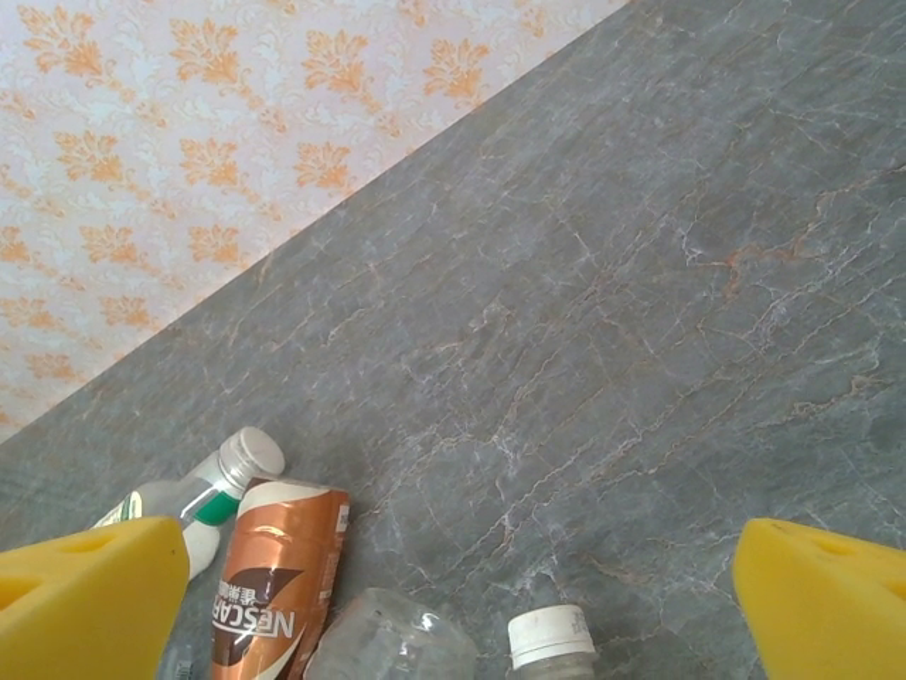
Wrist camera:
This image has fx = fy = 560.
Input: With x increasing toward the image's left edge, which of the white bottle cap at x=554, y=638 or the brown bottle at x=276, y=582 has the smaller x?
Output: The white bottle cap.
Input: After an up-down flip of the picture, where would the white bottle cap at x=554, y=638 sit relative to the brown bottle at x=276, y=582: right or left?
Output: Right.
